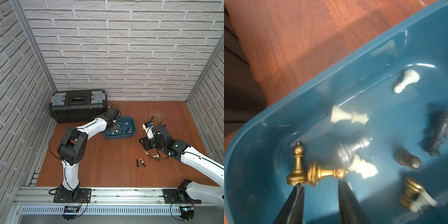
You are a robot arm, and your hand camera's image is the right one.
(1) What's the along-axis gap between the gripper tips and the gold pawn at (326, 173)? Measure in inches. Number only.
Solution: 1.3
